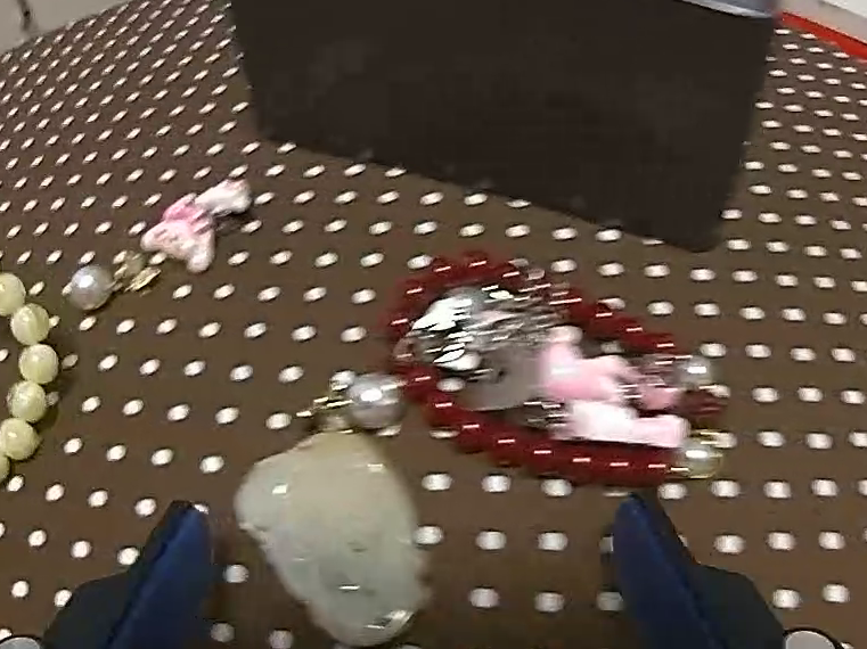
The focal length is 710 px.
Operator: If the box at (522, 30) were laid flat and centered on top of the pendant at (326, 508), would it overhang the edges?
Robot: Yes
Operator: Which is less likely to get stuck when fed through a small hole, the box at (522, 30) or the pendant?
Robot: The pendant
